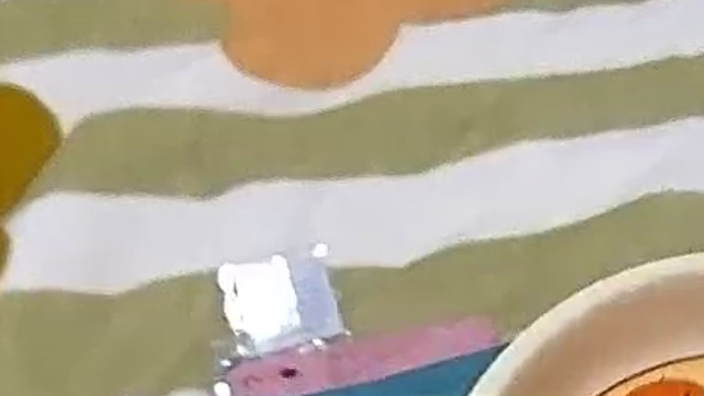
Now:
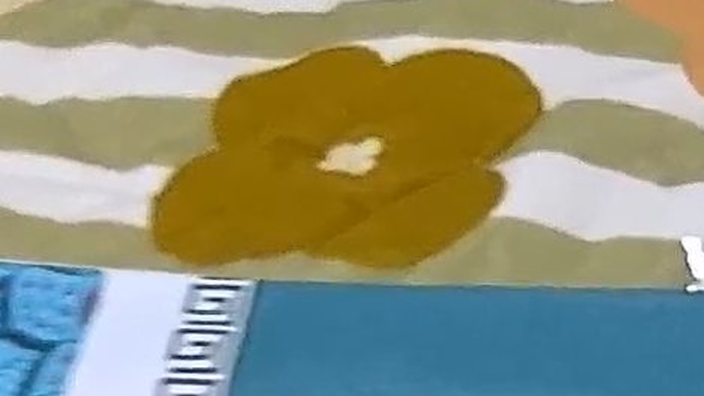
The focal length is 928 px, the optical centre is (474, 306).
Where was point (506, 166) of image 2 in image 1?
[16, 221]
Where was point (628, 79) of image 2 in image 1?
[160, 74]
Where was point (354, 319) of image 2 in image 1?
out of view
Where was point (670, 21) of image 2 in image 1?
out of view
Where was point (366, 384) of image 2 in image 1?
out of view
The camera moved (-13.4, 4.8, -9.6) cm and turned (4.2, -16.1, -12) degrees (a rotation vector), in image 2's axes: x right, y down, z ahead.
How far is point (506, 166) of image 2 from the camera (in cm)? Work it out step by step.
Same point in image 1: (16, 221)
Lens distortion: too large to triangulate
Depth ≈ 65.5 cm
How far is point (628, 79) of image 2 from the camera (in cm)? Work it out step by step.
Same point in image 1: (160, 74)
Lens distortion: too large to triangulate
Depth ≈ 72.6 cm
